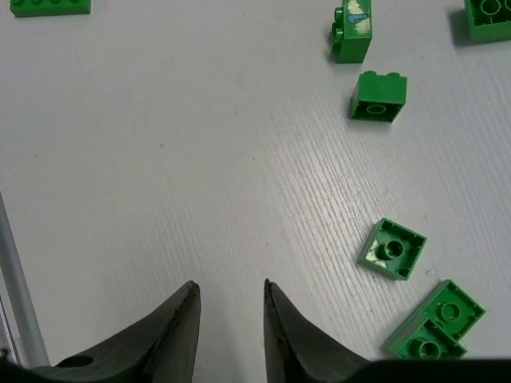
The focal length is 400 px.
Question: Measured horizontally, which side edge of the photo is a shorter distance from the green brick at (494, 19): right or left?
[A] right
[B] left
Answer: A

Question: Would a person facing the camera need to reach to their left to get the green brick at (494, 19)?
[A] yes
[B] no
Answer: A

